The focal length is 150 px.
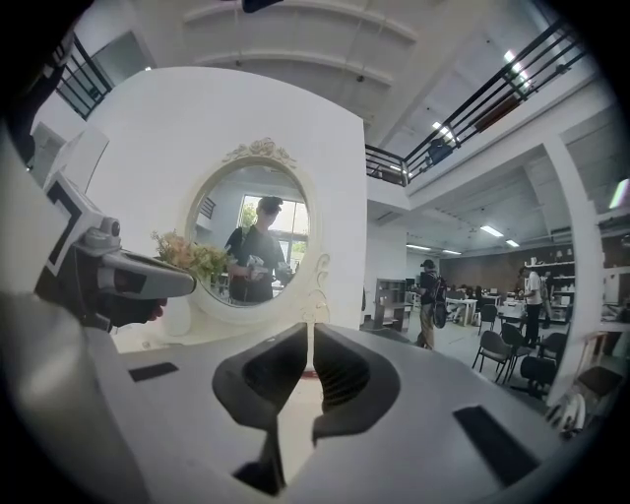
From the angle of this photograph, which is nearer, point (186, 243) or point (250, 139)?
point (186, 243)

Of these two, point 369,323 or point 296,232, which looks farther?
point 369,323

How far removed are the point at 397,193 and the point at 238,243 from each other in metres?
2.824

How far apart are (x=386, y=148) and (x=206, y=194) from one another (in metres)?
4.767

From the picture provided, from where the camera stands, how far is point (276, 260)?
50.5 centimetres

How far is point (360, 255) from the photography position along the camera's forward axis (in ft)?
1.936

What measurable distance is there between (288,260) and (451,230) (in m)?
4.522

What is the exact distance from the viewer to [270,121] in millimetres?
526

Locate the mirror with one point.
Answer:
(258, 245)

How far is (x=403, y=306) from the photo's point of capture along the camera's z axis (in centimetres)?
340.6

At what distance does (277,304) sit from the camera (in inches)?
18.24

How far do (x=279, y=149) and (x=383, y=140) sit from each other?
14.608ft

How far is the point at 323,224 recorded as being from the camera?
0.536 metres

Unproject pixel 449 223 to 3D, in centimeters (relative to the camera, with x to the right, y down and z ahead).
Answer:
(312.6, -62.2, 279.5)

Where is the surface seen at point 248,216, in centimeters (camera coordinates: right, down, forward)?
(-25.6, -12.9, 52.2)

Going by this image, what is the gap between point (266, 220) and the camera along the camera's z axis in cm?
52.3

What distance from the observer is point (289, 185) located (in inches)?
21.51
